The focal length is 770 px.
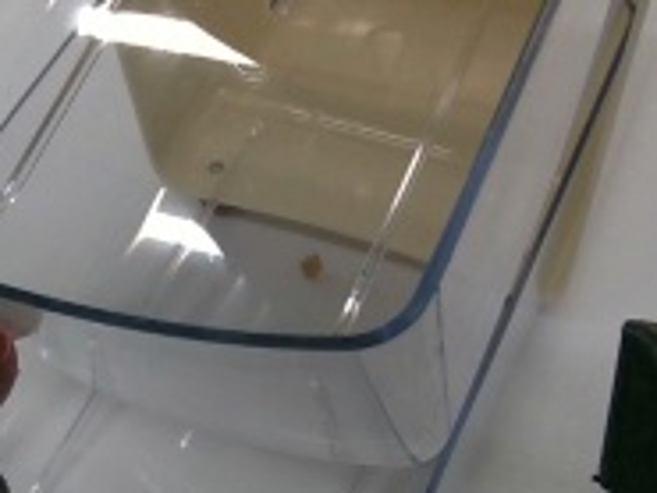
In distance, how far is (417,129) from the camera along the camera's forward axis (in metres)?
0.276

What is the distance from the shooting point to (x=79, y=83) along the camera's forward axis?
32.3 centimetres

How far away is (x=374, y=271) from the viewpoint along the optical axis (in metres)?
0.241

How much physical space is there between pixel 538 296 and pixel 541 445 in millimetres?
48

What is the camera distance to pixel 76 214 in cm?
27.0

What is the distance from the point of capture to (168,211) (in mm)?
267

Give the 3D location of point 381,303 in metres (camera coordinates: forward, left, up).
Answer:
(0.233, -0.015, -0.017)

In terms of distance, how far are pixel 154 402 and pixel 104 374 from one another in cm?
1.8

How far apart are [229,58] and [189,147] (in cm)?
4.4

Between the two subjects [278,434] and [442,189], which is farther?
[442,189]

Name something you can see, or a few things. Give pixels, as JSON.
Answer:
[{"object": "clear door", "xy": [19, 115]}, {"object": "small red knob", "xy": [5, 370]}]

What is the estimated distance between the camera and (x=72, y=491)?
199 mm

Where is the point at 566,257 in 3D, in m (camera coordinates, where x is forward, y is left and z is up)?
(0.240, -0.070, -0.004)

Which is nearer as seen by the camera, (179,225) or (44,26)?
(179,225)

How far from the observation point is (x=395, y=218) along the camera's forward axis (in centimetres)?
25.3

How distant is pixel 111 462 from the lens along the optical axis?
0.204m

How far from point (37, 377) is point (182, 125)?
0.107 meters
